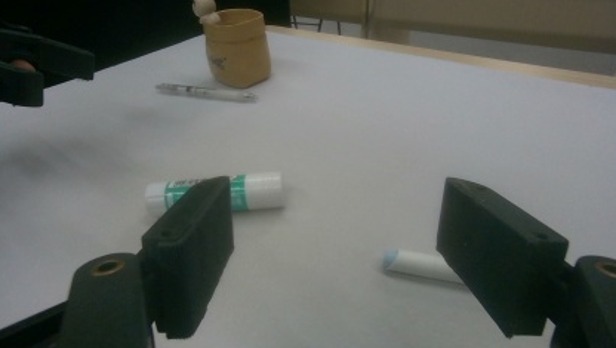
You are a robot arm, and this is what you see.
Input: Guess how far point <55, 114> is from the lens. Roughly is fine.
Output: about 38 cm
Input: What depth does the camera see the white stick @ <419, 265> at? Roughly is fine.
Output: about 18 cm
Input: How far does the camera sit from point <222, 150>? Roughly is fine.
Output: about 30 cm
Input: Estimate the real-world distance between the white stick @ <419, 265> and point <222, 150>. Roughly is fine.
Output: about 20 cm
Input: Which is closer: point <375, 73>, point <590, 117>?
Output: point <590, 117>
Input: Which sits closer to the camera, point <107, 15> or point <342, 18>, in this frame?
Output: point <107, 15>
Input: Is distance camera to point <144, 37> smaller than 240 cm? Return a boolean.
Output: true
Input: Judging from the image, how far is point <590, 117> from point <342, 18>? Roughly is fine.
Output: about 173 cm
